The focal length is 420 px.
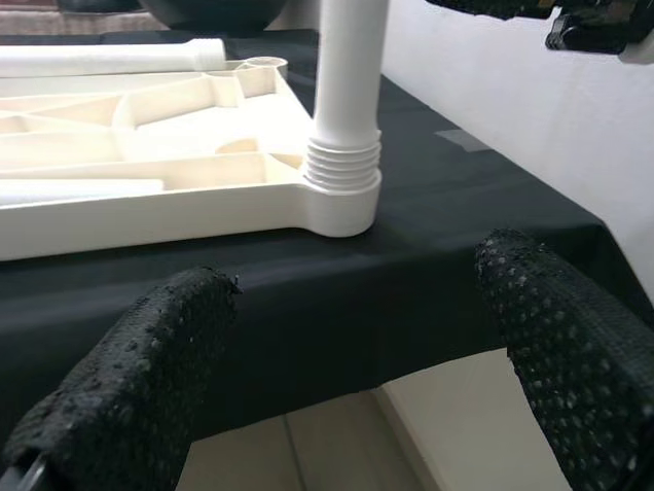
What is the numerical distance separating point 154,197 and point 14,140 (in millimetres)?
177

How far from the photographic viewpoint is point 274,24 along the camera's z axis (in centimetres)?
99.6

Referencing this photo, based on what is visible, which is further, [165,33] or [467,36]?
[165,33]

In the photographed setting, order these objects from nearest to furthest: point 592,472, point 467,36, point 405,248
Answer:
1. point 592,472
2. point 405,248
3. point 467,36

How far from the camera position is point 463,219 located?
0.303m

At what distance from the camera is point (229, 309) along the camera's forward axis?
0.100 metres

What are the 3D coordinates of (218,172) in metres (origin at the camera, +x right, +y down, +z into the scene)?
(-0.072, -0.049, 0.280)

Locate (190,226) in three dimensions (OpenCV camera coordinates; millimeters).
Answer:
(-82, -11, 255)

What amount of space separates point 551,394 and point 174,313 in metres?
0.068

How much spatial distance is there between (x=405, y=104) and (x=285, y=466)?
2.323 feet

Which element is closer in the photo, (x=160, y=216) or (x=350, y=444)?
(x=160, y=216)

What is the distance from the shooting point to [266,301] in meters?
0.229

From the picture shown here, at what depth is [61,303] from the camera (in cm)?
21.8

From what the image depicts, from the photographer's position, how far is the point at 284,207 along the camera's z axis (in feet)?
0.870

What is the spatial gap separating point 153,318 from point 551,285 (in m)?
0.070

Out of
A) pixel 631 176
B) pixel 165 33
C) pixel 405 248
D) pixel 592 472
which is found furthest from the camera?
pixel 165 33

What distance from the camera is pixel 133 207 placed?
23.5 cm

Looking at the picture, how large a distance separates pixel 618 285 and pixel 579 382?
0.283m

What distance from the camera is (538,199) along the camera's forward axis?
0.335 meters

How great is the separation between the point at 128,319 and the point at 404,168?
0.326 m

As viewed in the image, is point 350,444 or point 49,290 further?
point 350,444

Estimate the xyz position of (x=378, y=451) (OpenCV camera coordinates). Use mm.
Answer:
(108, 425, 862)

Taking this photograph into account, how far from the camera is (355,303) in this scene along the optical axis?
0.807 feet
